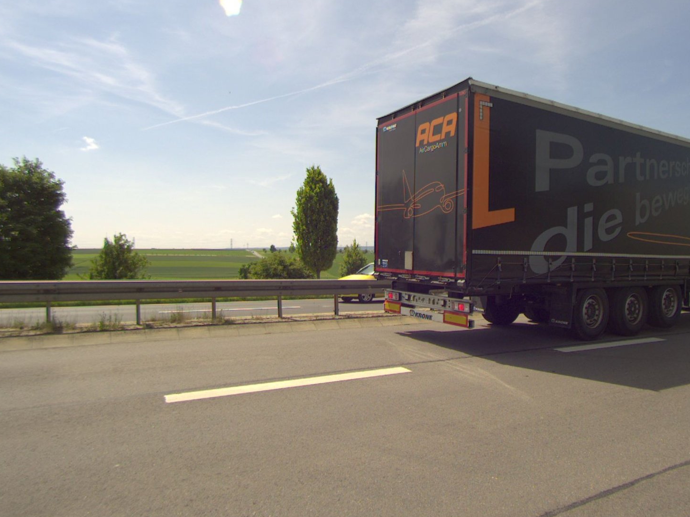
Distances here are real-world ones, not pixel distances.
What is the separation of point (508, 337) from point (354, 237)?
139ft

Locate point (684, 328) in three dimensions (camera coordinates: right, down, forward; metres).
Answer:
(7.12, 1.41, 9.65)

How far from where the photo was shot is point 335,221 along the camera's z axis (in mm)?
28965

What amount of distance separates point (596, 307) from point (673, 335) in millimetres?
1653

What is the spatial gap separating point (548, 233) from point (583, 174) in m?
1.30

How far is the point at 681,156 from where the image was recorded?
9.94m

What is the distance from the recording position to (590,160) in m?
8.21

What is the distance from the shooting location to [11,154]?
3438cm

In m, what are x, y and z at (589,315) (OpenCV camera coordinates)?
(4.53, 1.02, 8.58)

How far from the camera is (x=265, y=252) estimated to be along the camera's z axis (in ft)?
154

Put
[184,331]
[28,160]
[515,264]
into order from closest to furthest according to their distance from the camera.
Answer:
[515,264]
[184,331]
[28,160]

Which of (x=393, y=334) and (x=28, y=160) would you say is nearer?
(x=393, y=334)

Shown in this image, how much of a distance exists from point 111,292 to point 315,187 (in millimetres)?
20565

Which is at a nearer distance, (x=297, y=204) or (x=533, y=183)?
(x=533, y=183)

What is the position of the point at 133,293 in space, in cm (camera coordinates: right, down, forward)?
(-359, 57, 801)

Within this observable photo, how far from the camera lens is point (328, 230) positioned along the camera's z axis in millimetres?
28175

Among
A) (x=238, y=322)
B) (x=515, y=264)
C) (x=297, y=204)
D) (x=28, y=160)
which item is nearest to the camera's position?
(x=515, y=264)

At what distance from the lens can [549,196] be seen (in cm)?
771

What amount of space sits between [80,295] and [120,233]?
34.0 meters

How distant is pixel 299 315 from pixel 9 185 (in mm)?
33956

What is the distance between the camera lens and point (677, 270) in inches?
388

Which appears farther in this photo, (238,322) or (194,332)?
(238,322)

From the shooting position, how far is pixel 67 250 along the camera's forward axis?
36.1 metres
